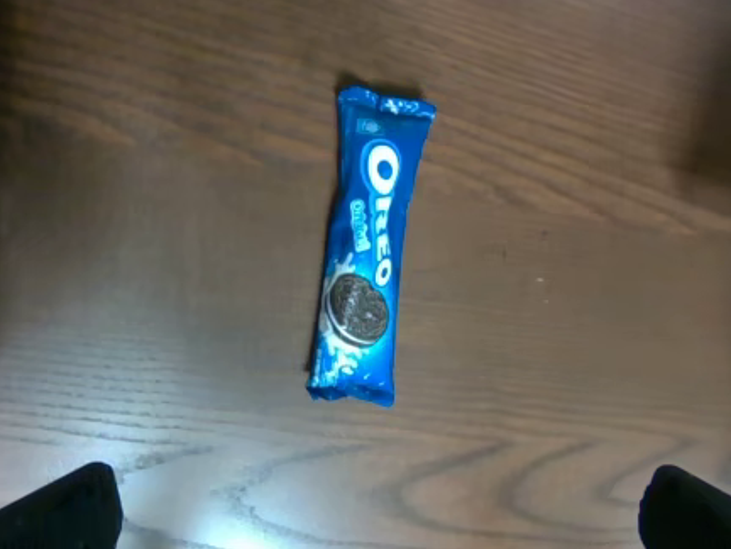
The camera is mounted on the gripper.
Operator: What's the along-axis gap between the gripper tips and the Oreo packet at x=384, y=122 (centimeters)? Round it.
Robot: 29 cm from the fingertips.
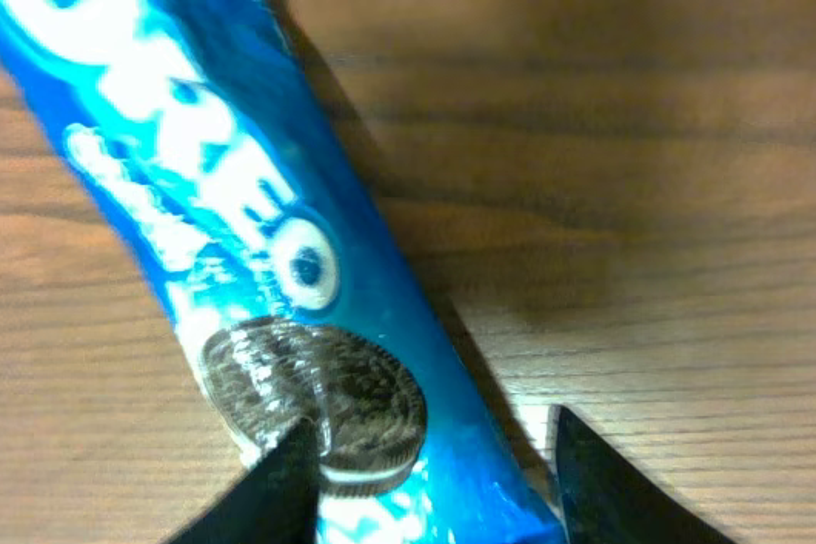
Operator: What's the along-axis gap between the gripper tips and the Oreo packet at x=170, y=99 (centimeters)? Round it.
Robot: 2 cm from the fingertips.
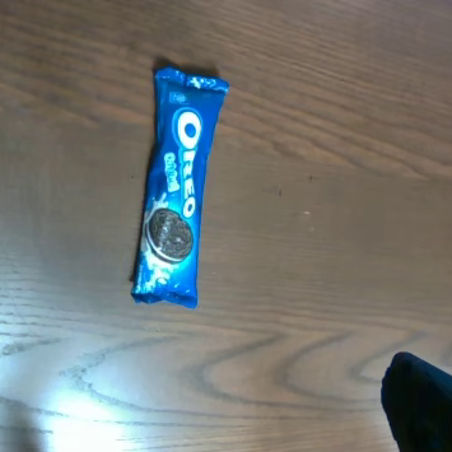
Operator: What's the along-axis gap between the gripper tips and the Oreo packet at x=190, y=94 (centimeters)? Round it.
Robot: 29 cm from the fingertips.
